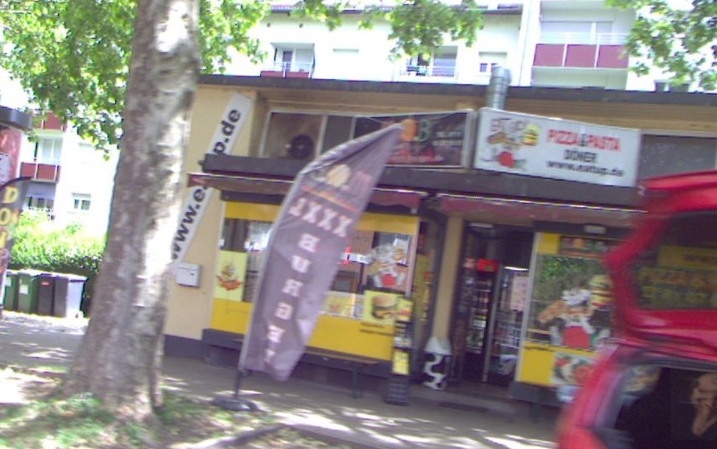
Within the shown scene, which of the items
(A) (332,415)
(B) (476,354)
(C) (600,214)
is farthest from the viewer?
(B) (476,354)

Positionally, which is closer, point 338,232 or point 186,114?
point 186,114

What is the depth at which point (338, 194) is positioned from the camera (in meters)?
8.48

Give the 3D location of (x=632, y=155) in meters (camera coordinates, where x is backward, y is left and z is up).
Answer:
(-10.96, -3.36, 0.79)

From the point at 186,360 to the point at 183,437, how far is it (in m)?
6.02

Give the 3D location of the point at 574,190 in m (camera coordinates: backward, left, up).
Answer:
(-10.46, -2.55, 0.37)

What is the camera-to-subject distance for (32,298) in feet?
65.8

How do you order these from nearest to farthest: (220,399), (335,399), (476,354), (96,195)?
(220,399), (335,399), (476,354), (96,195)

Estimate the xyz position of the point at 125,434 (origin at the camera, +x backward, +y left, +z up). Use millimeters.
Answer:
(-6492, 1892, -1639)

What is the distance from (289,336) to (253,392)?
205 centimetres

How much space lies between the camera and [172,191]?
7014 millimetres

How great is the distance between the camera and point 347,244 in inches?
338

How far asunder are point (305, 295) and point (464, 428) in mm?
2495

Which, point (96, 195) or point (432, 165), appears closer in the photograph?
point (432, 165)

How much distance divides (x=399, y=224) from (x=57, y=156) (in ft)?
135

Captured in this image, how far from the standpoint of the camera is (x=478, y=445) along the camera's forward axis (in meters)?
8.30

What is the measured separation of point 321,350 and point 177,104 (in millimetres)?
5310

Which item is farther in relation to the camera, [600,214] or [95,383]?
[600,214]

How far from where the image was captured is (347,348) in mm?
11340

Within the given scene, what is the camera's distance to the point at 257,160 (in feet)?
43.1

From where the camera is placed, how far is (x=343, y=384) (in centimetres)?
1183

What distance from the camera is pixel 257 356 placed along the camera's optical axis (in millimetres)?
8314

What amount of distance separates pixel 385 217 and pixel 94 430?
5.80 m
